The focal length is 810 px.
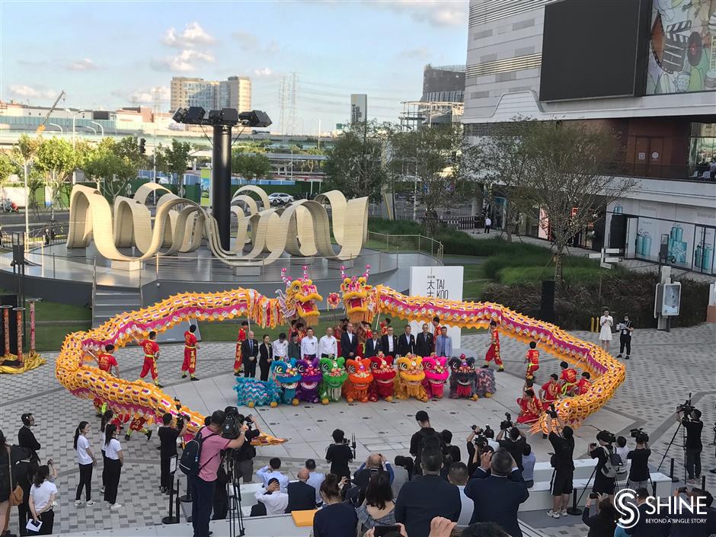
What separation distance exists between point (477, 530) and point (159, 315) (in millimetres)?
14807

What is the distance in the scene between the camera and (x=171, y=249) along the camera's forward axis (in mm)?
29531

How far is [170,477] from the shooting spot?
12758 millimetres

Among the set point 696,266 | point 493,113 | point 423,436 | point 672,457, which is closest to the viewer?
point 423,436

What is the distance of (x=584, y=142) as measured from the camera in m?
34.4

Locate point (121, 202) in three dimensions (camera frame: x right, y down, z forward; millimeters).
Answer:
(-8725, -2417, 29750)

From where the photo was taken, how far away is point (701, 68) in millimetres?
37125

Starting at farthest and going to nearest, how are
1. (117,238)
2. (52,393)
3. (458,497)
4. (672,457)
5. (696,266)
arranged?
1. (696,266)
2. (117,238)
3. (52,393)
4. (672,457)
5. (458,497)

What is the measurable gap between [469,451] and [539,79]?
44341 mm

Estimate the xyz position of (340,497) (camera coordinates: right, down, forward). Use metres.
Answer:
(-0.17, 2.12, 7.49)

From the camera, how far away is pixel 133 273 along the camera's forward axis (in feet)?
89.0

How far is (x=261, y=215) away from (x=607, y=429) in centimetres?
1652

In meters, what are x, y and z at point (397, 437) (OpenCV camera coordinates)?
(0.78, 3.29, 15.71)

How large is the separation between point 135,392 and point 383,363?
5645 millimetres

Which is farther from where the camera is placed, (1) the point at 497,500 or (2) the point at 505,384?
(2) the point at 505,384

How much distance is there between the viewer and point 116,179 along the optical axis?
61062 mm

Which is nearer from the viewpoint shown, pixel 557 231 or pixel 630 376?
pixel 630 376

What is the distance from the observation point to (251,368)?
18.8m

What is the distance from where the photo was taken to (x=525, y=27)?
5488 cm

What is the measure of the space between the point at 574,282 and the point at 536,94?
25.9 metres

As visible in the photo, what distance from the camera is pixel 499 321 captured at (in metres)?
20.6

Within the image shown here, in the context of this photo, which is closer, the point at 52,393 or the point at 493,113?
the point at 52,393

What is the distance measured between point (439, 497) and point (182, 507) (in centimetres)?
635
